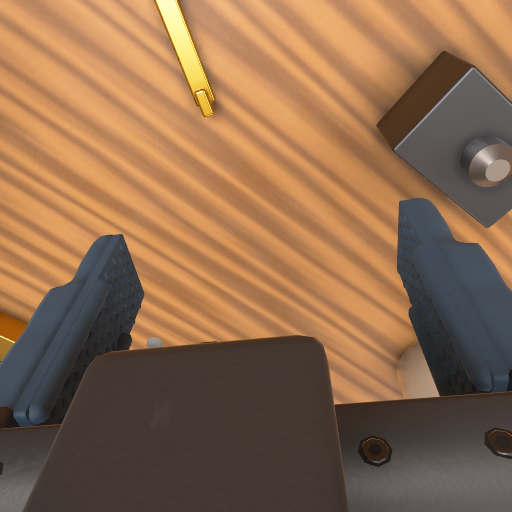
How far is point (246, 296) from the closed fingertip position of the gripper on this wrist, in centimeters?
23.5

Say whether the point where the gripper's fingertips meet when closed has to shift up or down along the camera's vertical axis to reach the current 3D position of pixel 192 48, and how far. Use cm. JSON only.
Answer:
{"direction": "up", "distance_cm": 12.7}

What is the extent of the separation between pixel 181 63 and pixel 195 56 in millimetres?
10

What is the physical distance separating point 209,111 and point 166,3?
6.6 centimetres

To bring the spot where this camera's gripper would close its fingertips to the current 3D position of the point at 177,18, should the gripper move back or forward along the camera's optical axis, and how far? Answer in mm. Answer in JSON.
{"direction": "forward", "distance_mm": 108}

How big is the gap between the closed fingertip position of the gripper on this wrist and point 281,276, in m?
0.221

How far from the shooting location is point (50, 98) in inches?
11.77

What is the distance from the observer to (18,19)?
27.3cm

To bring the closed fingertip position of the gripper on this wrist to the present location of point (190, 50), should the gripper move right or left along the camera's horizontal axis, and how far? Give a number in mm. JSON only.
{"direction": "left", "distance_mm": 43}

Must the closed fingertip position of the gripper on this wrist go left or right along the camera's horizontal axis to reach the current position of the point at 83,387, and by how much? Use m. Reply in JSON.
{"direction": "left", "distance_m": 0.023}

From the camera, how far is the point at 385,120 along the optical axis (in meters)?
0.292

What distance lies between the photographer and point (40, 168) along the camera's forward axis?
0.327 m

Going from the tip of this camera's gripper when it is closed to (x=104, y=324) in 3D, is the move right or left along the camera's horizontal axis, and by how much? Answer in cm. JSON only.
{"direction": "left", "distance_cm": 4.8}

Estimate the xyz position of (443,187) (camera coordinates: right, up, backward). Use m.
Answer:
(0.116, 0.043, -0.274)

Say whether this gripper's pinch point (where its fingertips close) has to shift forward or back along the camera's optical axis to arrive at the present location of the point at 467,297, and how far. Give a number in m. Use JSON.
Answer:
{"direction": "back", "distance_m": 0.056}

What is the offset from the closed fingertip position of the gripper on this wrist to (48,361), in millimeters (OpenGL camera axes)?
(-52, -27, 52)

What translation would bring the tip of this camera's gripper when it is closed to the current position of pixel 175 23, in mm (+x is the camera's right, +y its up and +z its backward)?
(-51, 139, -109)

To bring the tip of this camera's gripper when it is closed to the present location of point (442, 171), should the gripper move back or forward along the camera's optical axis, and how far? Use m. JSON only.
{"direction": "forward", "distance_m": 0.110}

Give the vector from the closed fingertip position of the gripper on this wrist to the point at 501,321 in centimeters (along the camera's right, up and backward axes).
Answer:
(5.0, -1.6, 6.5)
